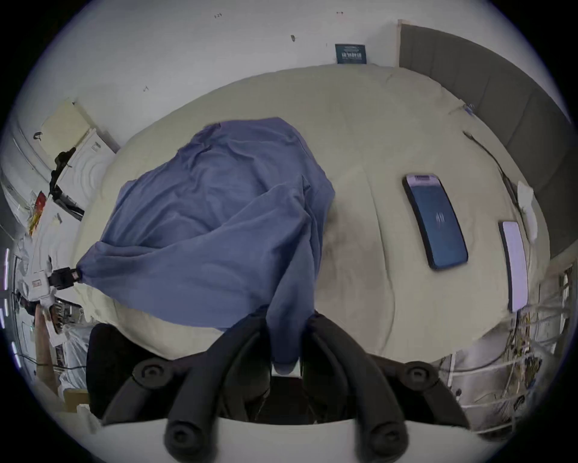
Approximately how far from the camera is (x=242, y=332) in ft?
0.231

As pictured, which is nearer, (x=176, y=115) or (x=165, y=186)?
(x=165, y=186)

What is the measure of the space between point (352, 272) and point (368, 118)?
1.042ft

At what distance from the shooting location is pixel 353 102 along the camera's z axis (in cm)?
32.1

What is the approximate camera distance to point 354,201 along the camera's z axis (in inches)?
8.53

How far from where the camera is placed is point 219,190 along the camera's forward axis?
270mm

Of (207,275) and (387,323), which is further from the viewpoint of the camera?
(207,275)

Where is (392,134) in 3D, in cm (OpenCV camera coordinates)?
(19.8, -18.7, 25.5)

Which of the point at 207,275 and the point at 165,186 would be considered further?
the point at 165,186

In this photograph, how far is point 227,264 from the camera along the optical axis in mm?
194

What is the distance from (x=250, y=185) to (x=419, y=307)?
0.952 ft

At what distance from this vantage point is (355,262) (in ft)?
0.608

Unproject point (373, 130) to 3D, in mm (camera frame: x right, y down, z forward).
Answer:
(163, -196, 267)

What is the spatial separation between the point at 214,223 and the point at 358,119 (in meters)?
0.342

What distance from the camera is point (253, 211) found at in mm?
220

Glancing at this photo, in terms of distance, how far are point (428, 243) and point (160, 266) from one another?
37.2 cm

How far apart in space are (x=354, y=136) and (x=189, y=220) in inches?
12.76

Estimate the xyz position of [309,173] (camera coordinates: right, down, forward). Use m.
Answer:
(0.031, -0.087, 0.246)

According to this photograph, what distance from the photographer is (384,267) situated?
17.5cm

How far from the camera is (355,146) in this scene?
0.258 metres

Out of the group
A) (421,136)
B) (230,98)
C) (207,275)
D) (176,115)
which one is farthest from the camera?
(176,115)

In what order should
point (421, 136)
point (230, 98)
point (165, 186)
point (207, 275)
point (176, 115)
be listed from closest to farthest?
point (207, 275) < point (421, 136) < point (165, 186) < point (230, 98) < point (176, 115)

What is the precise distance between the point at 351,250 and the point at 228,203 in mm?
190
